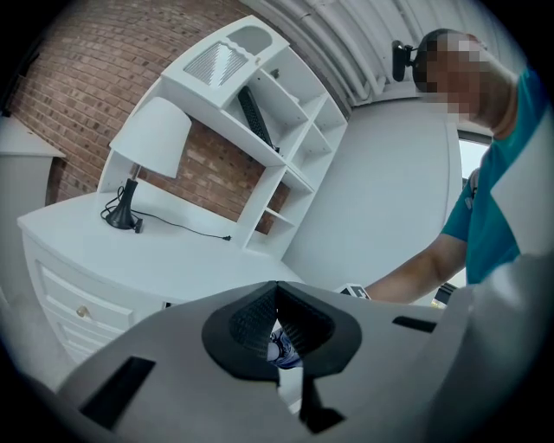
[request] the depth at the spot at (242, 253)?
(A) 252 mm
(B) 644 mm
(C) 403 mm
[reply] B
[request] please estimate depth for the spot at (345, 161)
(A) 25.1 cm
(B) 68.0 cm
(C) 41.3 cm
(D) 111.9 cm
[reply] D
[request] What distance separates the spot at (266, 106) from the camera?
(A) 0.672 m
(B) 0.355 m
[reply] A
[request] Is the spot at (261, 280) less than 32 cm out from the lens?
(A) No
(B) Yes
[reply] A
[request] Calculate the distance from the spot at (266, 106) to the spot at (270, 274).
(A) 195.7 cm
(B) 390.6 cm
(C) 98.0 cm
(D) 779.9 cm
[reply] C
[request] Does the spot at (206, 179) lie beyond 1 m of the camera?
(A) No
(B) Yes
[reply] A
